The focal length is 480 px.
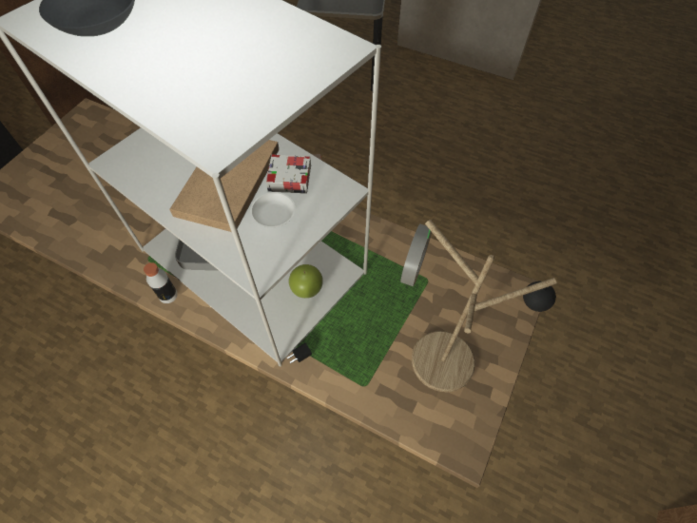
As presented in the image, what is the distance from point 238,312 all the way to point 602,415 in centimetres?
144.8

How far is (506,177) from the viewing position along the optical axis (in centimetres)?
244.0

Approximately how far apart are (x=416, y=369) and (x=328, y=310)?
0.253 meters

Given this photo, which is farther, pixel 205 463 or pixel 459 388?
pixel 205 463

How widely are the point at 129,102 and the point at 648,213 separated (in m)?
2.403

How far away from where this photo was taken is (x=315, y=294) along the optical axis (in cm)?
116.1

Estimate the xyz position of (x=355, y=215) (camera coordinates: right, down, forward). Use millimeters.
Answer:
(18, -128, 1345)

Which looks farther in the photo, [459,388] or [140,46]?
[459,388]

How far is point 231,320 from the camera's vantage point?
1161mm

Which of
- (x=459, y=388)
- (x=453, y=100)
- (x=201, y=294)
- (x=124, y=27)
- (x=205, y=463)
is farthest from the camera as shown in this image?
(x=453, y=100)

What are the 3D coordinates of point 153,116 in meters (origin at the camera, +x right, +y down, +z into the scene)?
(-0.253, -0.188, 0.624)

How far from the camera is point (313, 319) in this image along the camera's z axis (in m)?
1.164

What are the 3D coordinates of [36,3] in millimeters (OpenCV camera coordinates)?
(-497, -411, 764)

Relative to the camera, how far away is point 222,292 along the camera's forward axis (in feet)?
3.946

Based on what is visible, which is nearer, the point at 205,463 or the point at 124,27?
the point at 124,27

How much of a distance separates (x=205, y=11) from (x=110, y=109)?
3.299 ft

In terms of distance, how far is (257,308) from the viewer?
117.9cm

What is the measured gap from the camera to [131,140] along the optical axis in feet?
3.425

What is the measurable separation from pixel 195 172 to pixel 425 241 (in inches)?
18.76

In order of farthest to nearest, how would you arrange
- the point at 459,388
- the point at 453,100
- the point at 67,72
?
the point at 453,100 > the point at 459,388 > the point at 67,72

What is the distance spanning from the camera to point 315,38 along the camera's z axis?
712 millimetres

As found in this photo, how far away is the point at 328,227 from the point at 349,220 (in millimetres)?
422

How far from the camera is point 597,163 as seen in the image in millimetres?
2491
